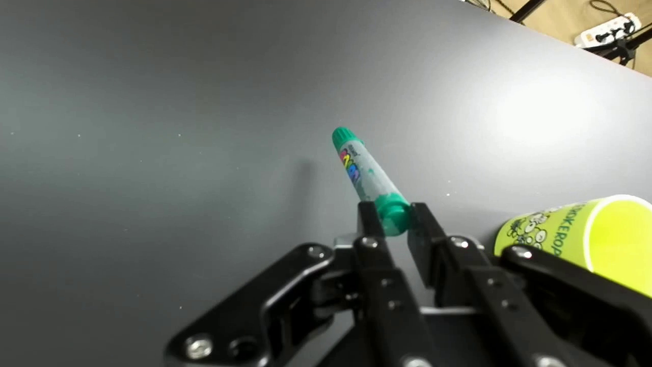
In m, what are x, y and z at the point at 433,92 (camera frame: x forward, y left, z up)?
(0.366, -0.103, 0.091)

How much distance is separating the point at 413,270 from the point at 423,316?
23.6cm

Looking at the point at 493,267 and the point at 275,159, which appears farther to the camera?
the point at 275,159

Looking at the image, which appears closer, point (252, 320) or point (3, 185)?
point (252, 320)

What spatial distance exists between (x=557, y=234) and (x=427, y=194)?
10.4cm

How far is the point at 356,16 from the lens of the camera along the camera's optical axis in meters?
0.363

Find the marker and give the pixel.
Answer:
(372,175)

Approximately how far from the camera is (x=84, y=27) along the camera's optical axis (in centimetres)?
29.9

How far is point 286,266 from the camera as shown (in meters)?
0.113

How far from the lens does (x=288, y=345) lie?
0.106 m

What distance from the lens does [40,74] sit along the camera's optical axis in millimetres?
284

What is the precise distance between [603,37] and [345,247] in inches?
72.25

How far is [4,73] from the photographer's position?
0.911ft

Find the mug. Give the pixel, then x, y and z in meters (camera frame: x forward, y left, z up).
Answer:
(573,230), at (0.275, -0.181, -0.033)

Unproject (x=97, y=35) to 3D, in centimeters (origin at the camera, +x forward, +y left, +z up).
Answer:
(30.0, 18.5, 12.0)

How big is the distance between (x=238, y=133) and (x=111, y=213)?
4.40 inches

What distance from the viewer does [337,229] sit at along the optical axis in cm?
31.3

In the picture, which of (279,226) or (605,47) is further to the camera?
(605,47)

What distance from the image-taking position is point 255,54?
0.329 meters
